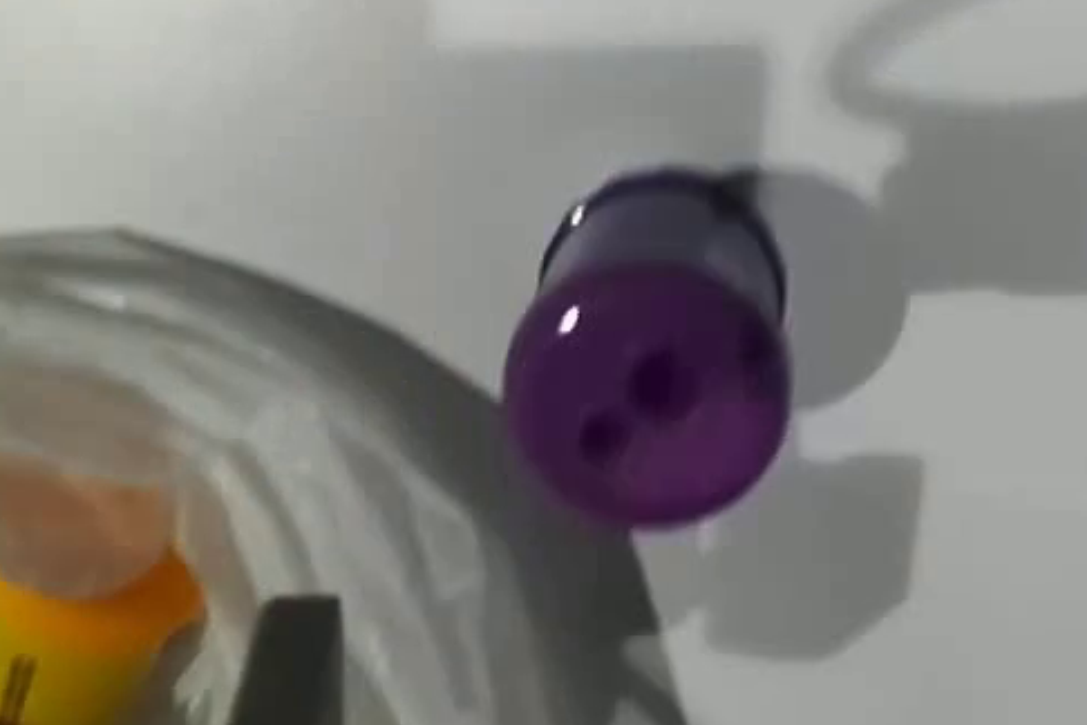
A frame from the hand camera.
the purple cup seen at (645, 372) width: 4.2 centimetres
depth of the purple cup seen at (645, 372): 25.1 centimetres
